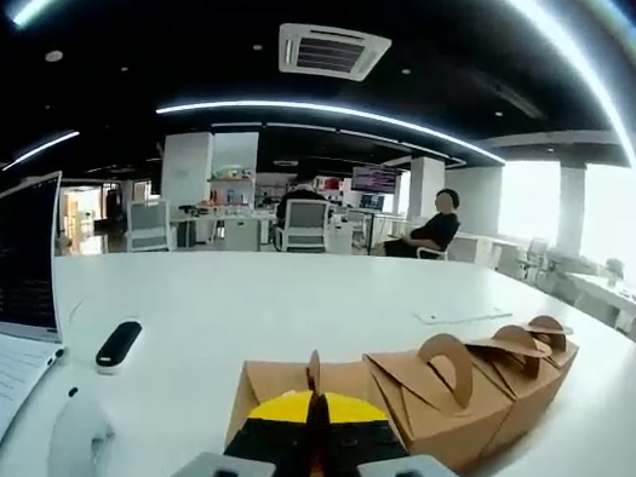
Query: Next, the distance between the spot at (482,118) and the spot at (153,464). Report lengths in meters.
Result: 4.604
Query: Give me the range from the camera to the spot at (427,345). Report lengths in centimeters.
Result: 18.4
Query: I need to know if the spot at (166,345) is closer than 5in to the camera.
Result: no
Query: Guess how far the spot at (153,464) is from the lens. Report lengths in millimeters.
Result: 110
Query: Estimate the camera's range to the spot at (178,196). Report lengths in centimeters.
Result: 435.7
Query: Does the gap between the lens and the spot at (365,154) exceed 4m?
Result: yes
